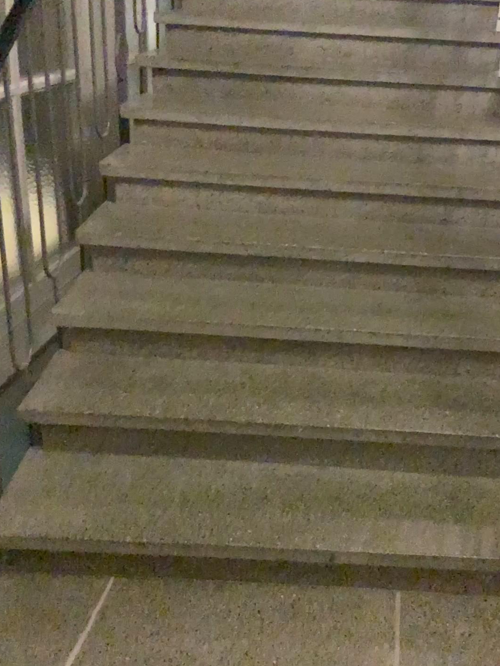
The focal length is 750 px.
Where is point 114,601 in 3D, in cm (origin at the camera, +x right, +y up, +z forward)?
(-33, -66, 188)

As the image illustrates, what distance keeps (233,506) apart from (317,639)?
1.30 feet

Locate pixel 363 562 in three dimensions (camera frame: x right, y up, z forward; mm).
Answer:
(293, -589, 1931)

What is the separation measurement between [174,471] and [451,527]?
768 millimetres

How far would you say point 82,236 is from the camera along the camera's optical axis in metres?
2.59

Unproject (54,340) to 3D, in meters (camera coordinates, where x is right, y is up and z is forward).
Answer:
(-0.63, -0.03, 2.43)

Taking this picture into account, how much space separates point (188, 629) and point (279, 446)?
0.61m

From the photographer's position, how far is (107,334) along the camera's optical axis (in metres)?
2.44

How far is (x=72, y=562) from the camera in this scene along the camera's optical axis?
1.98 m

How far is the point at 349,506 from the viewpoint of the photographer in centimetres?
201

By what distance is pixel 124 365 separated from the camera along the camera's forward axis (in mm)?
2283

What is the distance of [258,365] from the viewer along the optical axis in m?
2.23

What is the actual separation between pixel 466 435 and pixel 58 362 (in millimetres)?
1240

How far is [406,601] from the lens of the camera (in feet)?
6.21

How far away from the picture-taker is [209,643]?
1771mm

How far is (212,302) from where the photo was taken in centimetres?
237
